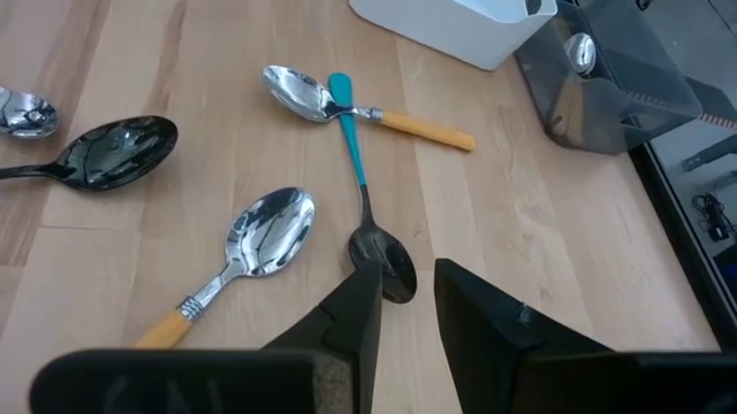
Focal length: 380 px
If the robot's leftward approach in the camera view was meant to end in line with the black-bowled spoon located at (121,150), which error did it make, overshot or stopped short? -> stopped short
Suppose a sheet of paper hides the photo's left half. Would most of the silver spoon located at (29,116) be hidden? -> yes
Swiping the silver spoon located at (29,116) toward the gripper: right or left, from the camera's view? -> right
